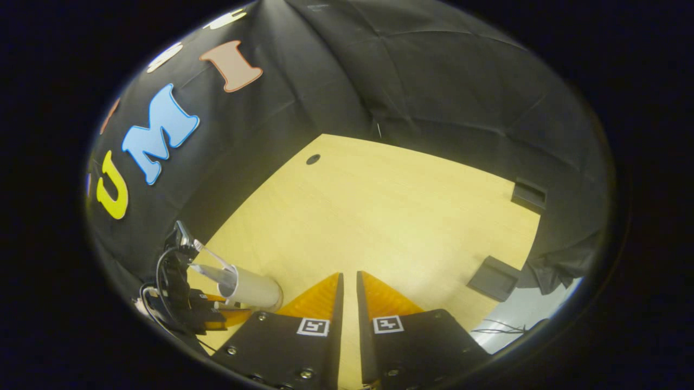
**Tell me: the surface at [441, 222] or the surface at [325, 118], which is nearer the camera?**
surface at [441, 222]

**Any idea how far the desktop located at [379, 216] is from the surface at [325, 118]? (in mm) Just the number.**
541

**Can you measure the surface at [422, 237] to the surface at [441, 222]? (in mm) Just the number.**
43

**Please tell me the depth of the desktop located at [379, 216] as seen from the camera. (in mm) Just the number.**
327

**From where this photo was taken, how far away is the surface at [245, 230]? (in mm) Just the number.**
475

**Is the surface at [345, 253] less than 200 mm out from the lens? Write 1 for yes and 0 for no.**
0

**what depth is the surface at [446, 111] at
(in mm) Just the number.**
385

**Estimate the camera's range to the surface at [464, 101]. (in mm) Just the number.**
314

